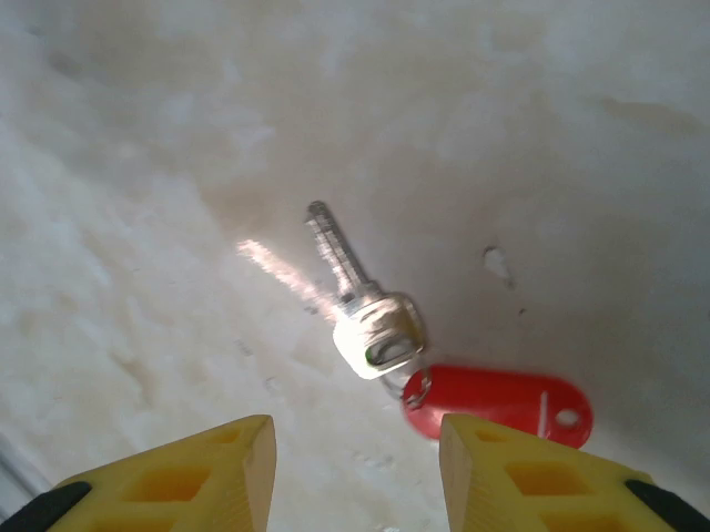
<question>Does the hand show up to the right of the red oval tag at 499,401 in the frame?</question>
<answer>No.</answer>
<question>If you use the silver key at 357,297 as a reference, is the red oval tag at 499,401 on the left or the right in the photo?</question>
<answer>right</answer>
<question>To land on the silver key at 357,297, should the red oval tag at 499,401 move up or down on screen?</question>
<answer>up</answer>
